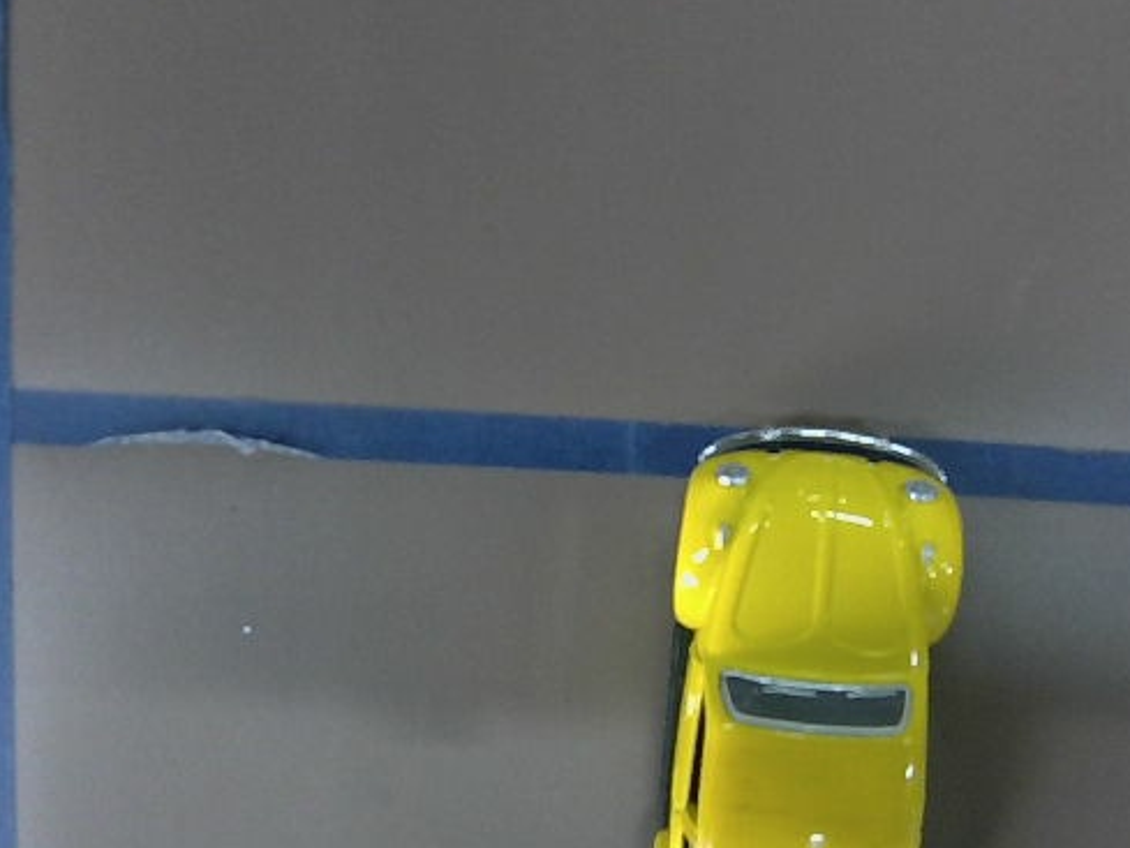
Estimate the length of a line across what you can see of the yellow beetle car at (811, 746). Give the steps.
Real size ~ 4.3 cm
Endpoints: (671, 734), (926, 756)
Size in the image = sqrt((926 - 671)**2 + (756 - 734)**2) = 256 px
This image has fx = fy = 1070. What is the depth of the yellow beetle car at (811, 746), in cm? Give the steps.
Depth = focal length * real size / size in the image = 1070 * 4.3 / 256 = 18.0 cm
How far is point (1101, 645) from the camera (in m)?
0.202
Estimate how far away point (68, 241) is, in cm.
19.3
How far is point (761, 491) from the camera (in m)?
0.174
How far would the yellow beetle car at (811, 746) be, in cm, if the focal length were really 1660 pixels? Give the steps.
Depth = focal length * real size / size in the image = 1660 * 4.3 / 256 = 27.9 cm
